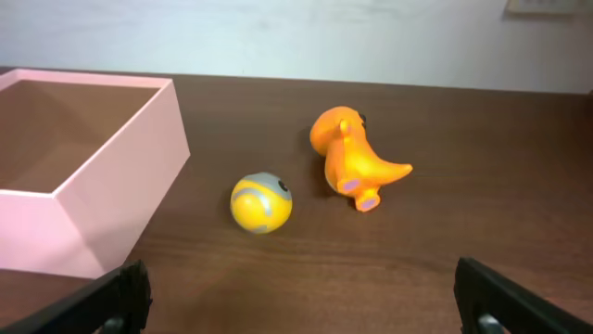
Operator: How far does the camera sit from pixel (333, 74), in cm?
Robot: ~59.5 cm
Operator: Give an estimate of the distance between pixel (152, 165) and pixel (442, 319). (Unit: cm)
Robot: ~29.8 cm
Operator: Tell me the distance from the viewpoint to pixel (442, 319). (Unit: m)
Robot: ~0.234 m
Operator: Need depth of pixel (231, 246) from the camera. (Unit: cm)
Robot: ~28.5 cm
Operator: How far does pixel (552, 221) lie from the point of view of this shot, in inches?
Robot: ~12.5 in
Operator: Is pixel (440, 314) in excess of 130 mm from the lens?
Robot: Yes
